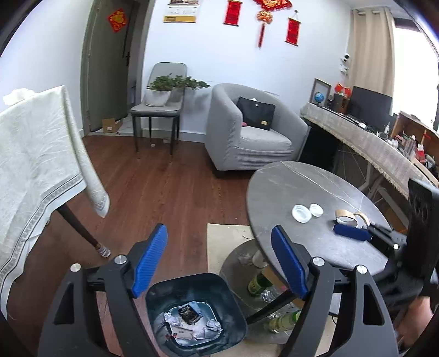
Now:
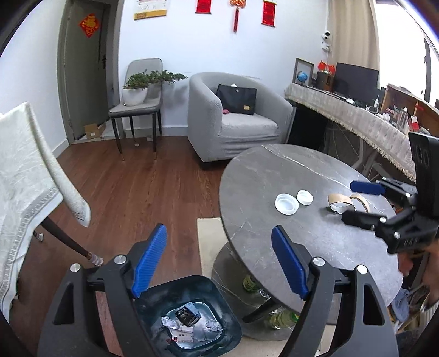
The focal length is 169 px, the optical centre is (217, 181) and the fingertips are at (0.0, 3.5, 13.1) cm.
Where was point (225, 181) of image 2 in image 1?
[251, 189]
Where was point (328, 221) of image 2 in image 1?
[334, 232]
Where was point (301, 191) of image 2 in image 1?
[313, 204]
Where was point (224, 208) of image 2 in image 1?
[251, 212]
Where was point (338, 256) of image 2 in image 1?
[341, 261]
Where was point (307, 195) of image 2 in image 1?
[318, 208]
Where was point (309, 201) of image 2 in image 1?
[320, 214]
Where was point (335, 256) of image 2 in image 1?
[338, 260]
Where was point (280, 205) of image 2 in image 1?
[296, 214]
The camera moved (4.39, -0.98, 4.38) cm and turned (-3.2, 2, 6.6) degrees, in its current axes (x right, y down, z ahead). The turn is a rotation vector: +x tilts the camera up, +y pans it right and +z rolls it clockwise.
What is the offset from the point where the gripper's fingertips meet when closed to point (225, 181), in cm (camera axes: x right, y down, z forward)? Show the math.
In image 1: (251, 189)
Lens distortion: small
Corrected for the turn = (251, 189) rotated by (3.2, -2, -6.6) degrees = (245, 176)
Shift in x = 245 − 225 = 20 px
Pixels from centre = 245 − 217 = 28 px
Depth = (focal length × move right − pixels from centre × move ahead) ÷ shift = (169 × 4.39 − 28 × 4.38) ÷ 20 = (741.91 − 122.64) ÷ 20 = 619.27 ÷ 20 = 31.0 cm
Right of the camera = (x − centre x) × depth ÷ focal length = (225 − 217) × 31.0 ÷ 169 = 1.5 cm
Down from the camera = (y − centre y) × depth ÷ focal length = (181 − 181) × 31.0 ÷ 169 = 0.0 cm
From the fingertips = (right, down, depth) − fingertips = (1.5, 0.0, 31.0) − (0.0, 3.5, 13.1) = (1.5, -3.5, 17.9) cm
Between the fingers? no
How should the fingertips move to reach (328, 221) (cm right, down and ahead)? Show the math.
In image 1: (334, 232)
Lens distortion: too large to triangulate
Depth by eye ≈ 24.1 cm
Right of the camera ≈ 19.2 cm
Down from the camera ≈ 6.9 cm
From the fingertips = (right, down, depth) − fingertips = (19.2, 6.9, 24.1) − (0.0, 3.5, 13.1) = (19.2, 3.4, 11.0) cm
Between the fingers? no
